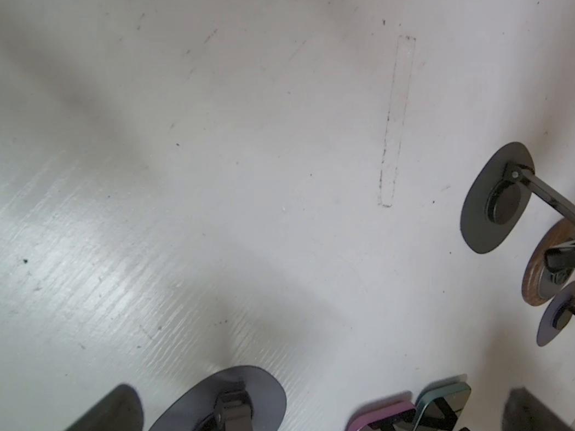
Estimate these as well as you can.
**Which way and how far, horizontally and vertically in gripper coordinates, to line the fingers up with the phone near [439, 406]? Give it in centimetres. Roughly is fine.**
Right by 11 centimetres, down by 22 centimetres

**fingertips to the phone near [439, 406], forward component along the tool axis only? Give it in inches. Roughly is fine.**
Approximately 6 inches

